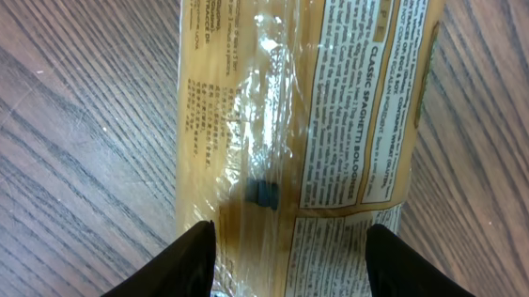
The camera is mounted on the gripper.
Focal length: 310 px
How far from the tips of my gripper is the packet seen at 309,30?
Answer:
That's about 62 millimetres.
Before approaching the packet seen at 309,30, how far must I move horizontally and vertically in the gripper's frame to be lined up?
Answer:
Move the gripper 4 millimetres right and 61 millimetres up.
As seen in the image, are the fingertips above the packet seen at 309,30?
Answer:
No.
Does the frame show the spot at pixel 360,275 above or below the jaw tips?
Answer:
In the frame, the spot at pixel 360,275 is below the jaw tips.
